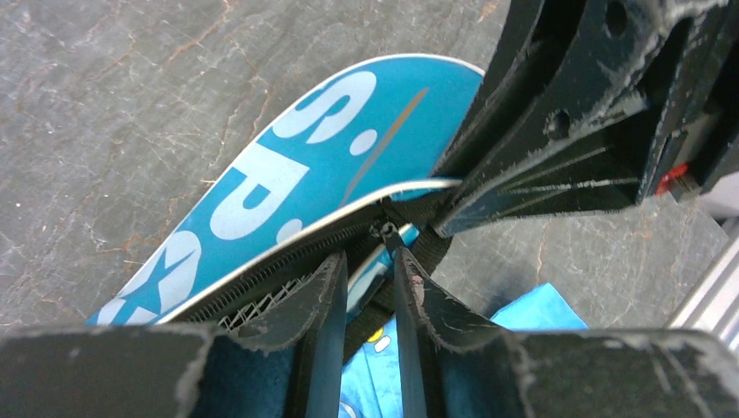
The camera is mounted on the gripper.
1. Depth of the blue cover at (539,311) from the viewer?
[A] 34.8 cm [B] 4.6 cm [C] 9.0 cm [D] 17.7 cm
A
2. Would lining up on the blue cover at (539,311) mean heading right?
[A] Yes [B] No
A
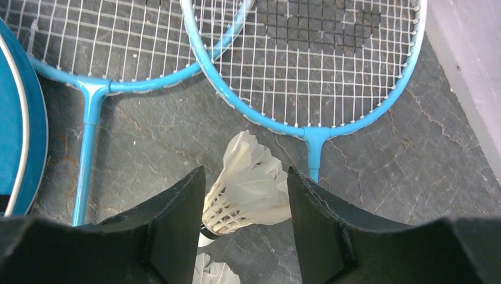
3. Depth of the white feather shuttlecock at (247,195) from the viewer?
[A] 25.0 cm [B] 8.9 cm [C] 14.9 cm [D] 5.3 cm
C
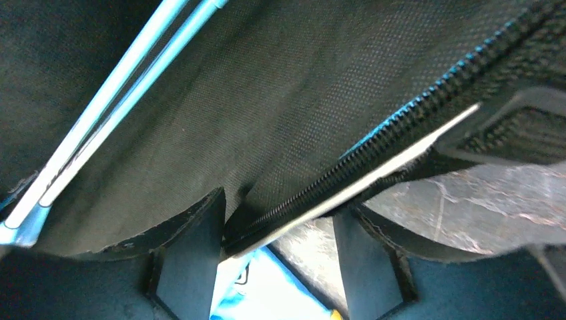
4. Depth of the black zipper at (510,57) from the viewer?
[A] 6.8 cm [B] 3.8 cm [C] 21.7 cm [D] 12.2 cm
A
